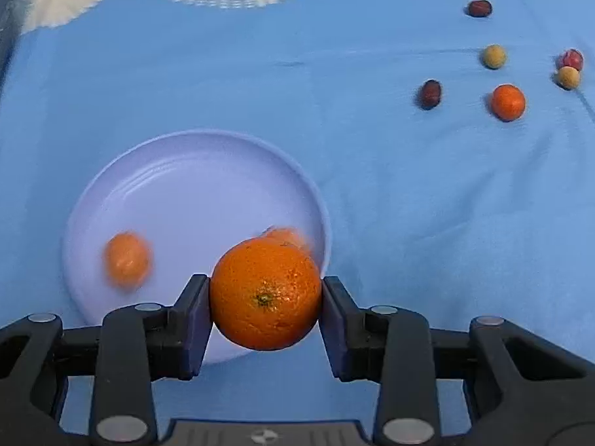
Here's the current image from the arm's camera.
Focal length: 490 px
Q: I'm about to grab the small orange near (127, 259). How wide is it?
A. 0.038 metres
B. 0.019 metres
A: A
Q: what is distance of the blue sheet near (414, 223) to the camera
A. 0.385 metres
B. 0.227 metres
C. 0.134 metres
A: A
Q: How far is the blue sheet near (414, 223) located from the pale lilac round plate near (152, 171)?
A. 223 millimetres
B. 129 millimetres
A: A
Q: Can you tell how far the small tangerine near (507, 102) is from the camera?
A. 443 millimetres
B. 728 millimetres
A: A
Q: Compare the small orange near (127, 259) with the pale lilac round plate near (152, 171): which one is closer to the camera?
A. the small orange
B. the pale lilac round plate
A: A
